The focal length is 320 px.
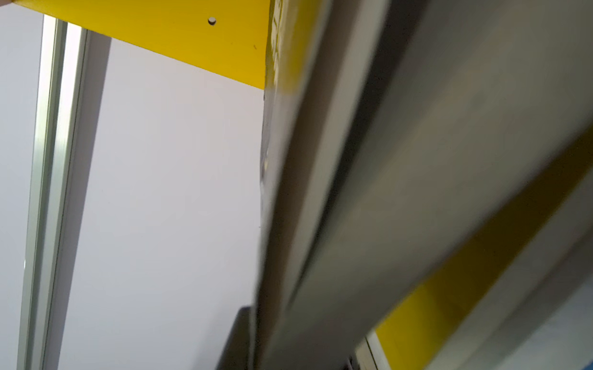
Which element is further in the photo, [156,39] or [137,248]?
[137,248]

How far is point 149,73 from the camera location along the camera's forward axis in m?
0.31

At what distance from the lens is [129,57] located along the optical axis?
0.970 ft

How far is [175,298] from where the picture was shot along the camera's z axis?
510mm

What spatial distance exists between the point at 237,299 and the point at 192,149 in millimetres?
275

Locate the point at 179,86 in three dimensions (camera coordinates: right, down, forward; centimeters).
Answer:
(-12.2, -9.7, 32.2)

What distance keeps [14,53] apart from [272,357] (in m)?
0.35

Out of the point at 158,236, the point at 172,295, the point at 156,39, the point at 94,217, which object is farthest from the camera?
the point at 172,295

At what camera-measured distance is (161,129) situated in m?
0.35

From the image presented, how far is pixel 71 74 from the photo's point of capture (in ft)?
0.89

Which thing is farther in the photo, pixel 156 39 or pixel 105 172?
pixel 105 172

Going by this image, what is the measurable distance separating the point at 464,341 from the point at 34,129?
0.39 metres

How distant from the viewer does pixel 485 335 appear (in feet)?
0.33

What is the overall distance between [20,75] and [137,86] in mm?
102

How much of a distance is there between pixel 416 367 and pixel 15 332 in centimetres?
59.1

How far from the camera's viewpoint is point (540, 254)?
0.280ft

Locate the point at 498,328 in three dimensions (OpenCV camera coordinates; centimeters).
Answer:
(5.6, 3.6, 10.0)

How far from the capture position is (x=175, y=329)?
0.56m

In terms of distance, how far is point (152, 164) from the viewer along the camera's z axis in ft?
1.21

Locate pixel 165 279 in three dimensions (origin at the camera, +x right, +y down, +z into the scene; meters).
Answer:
(-0.191, 0.124, 0.482)

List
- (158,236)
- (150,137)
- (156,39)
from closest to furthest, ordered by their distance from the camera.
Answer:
(156,39)
(150,137)
(158,236)

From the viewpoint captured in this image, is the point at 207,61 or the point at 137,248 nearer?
the point at 207,61

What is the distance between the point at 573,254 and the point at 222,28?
23.4 centimetres
